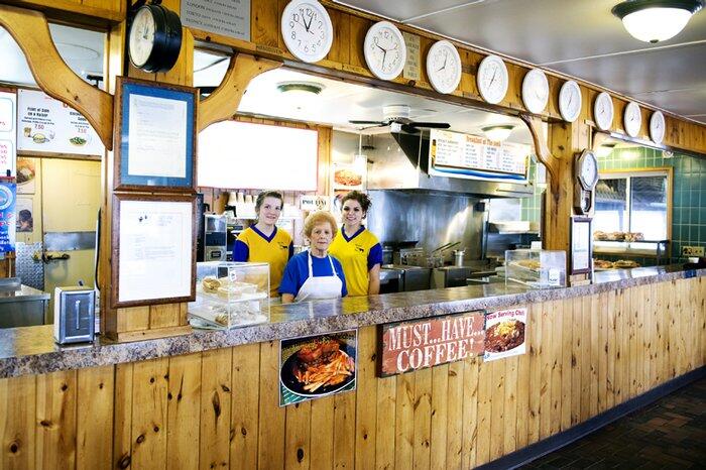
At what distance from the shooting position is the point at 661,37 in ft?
10.8

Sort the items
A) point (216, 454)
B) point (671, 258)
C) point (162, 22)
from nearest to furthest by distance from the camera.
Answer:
point (162, 22), point (216, 454), point (671, 258)

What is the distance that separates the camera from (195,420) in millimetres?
2553

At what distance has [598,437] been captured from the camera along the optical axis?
15.2 ft

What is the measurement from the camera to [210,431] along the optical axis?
2.60m

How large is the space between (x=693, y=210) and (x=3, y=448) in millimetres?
8741

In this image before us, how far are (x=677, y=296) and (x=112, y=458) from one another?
5641 mm

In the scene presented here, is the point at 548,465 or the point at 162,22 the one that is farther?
the point at 548,465

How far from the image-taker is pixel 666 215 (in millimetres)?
8594

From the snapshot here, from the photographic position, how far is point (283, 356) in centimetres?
282

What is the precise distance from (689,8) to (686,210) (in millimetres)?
6092

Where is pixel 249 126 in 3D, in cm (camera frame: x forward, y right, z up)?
(688, -120, 126)

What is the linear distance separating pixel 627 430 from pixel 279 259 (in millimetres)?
3129

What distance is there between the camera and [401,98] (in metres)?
5.70

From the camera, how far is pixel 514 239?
9.65 m

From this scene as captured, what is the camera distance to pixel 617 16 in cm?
338

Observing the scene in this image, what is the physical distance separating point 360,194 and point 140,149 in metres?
2.39

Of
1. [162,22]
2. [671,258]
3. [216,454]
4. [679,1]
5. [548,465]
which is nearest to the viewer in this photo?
[162,22]

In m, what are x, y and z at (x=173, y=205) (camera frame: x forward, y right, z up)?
(2.47, -0.75, 0.12)

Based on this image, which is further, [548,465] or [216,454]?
[548,465]

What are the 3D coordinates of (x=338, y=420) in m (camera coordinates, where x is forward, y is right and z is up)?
(3.06, -0.08, -0.96)

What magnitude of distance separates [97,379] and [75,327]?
8.8 inches

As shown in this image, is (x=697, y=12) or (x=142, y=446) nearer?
(x=142, y=446)
